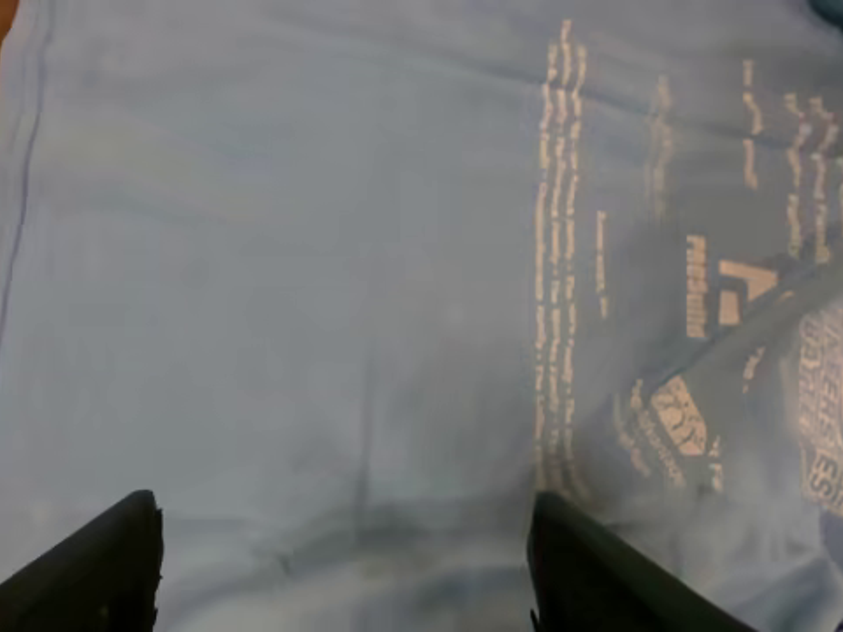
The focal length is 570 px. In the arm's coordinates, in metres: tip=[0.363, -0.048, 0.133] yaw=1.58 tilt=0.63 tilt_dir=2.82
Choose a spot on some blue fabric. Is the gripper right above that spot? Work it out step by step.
Blue fabric: pixel (432, 257)
Where the gripper would land: (265, 445)
Gap right in the picture ~ 0.075 m
Gap up in the picture ~ 0.084 m
Picture right, in the arm's axes = (cos(yaw), sin(yaw)) = (cos(1.58), sin(1.58)) = (-0.009, 1.000)
Picture up, in the arm's axes = (-sin(yaw), cos(yaw)) = (-1.000, -0.009)
Move = gap right * picture right + gap up * picture up = 0.075 * (-0.009, 1.000) + 0.084 * (-1.000, -0.009) = (-0.085, 0.074) m
New position = tip + move = (0.363, -0.048) + (-0.085, 0.074) = (0.278, 0.026) m
Distance to move = sqrt((-0.085)**2 + 0.074**2) = 0.113 m
Lined up (within 0.02 m)? 0.113 >= 0.02, so no
